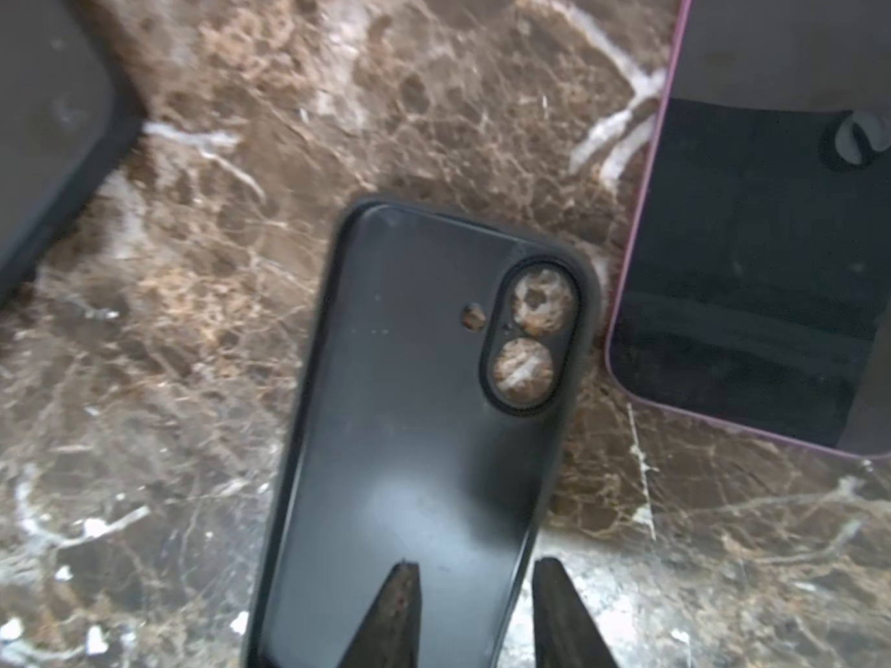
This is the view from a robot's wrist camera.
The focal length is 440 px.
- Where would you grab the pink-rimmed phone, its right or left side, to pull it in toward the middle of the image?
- Left
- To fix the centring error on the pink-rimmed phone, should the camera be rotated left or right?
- Right
